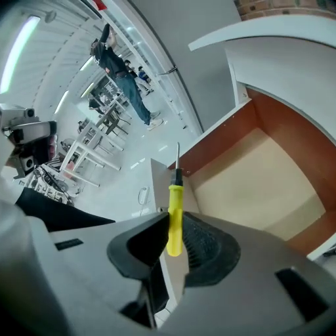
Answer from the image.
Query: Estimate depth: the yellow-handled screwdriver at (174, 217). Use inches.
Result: 4.2 in
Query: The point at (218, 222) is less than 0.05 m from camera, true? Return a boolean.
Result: false
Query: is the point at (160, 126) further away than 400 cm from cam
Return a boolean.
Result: false
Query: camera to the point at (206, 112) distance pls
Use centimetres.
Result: 55.7 cm
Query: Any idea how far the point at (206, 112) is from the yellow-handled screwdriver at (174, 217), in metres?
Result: 0.658 m
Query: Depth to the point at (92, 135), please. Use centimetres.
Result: 155.7 cm
